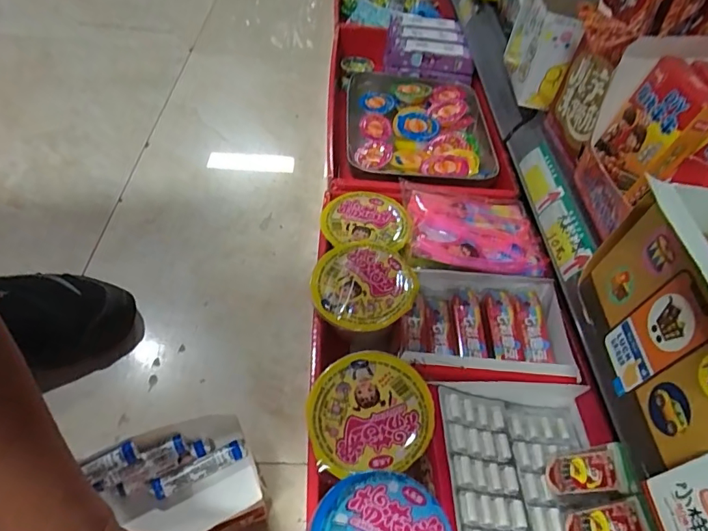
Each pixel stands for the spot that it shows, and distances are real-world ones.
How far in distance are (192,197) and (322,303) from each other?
0.357 metres

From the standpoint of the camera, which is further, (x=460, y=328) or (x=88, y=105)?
(x=88, y=105)

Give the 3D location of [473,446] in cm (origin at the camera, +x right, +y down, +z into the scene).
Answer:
(9.0, 13.6, 35.9)

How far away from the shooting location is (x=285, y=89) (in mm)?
996

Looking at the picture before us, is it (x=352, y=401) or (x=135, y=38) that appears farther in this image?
(x=135, y=38)

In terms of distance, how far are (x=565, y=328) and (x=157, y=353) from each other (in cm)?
41.0

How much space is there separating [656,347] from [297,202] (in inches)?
20.54

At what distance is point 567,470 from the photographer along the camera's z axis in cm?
35.4

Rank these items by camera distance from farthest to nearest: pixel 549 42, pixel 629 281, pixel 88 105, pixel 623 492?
pixel 88 105, pixel 549 42, pixel 623 492, pixel 629 281

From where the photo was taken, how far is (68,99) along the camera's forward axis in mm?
836

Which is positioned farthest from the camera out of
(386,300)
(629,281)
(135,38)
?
(135,38)

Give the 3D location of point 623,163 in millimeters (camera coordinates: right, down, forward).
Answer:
(213, -81, 376)

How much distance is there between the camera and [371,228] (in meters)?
0.502

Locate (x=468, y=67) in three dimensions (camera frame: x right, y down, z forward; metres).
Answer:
(0.173, -0.301, 0.723)

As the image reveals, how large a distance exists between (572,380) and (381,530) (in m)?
0.194

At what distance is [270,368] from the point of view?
50.6cm

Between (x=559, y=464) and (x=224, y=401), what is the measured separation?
31.0 cm

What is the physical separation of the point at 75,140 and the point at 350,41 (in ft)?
1.586

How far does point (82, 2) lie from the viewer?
113.0 centimetres

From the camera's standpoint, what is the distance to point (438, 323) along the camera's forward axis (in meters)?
0.458

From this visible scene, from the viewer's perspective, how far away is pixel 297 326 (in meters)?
0.549

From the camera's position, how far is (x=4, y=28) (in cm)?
99.5
